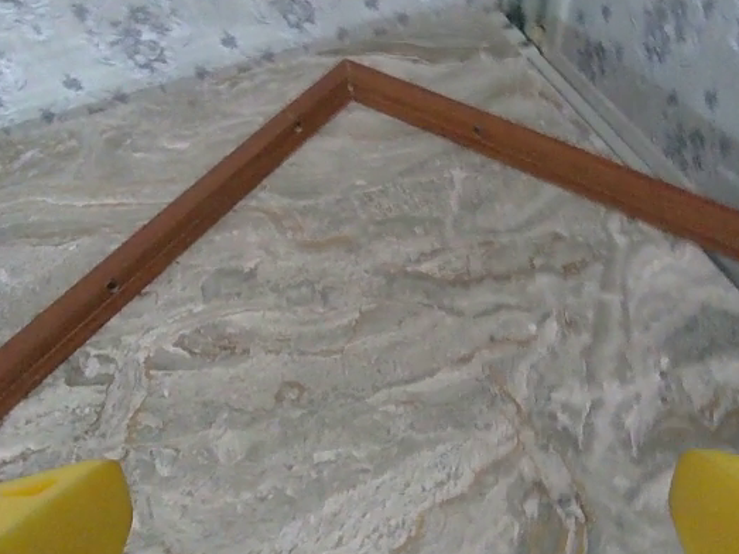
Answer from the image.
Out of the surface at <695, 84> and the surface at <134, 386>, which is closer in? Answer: The surface at <134, 386>.
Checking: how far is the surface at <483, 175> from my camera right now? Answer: Approx. 33.7 cm.
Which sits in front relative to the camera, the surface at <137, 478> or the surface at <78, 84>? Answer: The surface at <137, 478>.
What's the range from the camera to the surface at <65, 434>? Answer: Approx. 26.6 cm.
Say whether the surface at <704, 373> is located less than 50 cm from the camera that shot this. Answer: Yes.
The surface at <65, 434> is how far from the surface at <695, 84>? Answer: Approx. 41.7 cm.
